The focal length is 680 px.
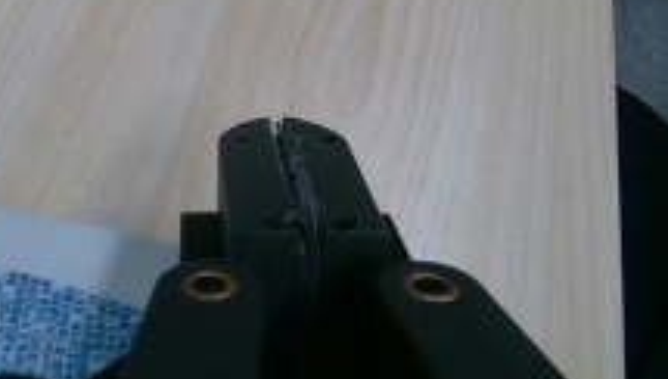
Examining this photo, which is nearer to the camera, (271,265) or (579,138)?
(271,265)

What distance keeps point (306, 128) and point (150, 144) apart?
0.155 feet

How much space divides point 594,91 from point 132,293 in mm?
134

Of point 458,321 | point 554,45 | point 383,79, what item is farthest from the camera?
point 554,45

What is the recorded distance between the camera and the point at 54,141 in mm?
130

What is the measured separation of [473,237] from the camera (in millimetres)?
159

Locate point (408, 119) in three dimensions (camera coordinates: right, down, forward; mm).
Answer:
(17, -17, 165)

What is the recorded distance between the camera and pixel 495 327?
69 millimetres

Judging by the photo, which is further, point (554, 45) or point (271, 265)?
point (554, 45)

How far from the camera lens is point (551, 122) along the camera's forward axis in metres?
0.182

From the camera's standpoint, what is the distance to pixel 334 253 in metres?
0.080

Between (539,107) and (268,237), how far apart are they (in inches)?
4.80

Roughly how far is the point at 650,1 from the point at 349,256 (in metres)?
1.395

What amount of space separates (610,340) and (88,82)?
0.417 ft

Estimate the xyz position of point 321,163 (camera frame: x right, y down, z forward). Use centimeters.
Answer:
(-0.2, -0.4, 9.4)

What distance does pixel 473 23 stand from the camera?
186 millimetres

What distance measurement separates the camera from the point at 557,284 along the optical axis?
16.3 cm

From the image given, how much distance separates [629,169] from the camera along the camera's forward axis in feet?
0.957

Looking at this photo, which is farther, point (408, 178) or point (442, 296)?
point (408, 178)

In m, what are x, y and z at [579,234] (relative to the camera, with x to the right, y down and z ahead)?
(0.056, 0.010, 0.171)

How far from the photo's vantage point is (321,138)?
0.336 feet

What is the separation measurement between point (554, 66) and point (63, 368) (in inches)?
5.69

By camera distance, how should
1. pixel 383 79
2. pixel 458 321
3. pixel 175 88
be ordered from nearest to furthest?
pixel 458 321
pixel 175 88
pixel 383 79
